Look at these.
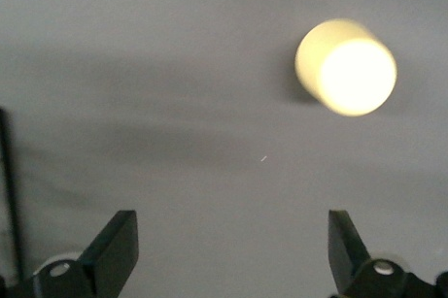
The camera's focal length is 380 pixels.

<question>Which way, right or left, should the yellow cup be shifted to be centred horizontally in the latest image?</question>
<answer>left</answer>
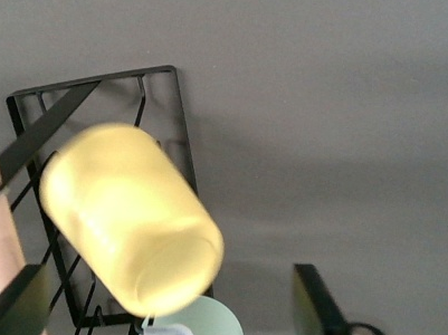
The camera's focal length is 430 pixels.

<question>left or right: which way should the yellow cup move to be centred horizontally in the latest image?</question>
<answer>right</answer>
